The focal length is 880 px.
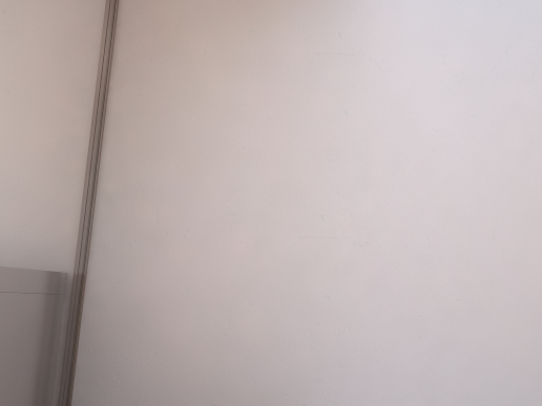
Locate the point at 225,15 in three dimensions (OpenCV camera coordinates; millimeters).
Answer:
(-209, -888, 4522)

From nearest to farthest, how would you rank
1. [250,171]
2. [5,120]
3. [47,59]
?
[5,120]
[47,59]
[250,171]

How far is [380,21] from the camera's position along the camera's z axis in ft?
14.2

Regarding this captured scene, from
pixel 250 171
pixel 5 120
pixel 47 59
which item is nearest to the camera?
pixel 5 120

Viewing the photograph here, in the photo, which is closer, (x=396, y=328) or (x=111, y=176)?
(x=396, y=328)

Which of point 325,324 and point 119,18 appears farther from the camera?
point 119,18

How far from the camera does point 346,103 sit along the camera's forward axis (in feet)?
14.2

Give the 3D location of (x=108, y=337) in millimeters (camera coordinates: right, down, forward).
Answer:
(-688, 618, 4456)

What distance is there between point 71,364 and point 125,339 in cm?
25

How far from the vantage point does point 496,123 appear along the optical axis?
4.13m

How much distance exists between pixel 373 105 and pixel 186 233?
40.8 inches

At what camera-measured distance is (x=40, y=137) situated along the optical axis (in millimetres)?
4089

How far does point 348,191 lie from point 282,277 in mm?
497

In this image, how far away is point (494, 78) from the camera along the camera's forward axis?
164 inches

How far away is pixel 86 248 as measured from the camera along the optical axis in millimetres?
4524

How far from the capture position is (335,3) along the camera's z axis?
440cm

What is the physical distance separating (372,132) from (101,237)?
4.31 feet

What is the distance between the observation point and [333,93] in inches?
171

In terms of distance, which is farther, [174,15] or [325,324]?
[174,15]

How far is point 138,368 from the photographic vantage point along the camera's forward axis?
4.40 metres

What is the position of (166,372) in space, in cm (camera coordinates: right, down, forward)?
(-44, 78, 437)

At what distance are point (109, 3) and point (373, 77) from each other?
4.10ft

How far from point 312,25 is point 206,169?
834 mm
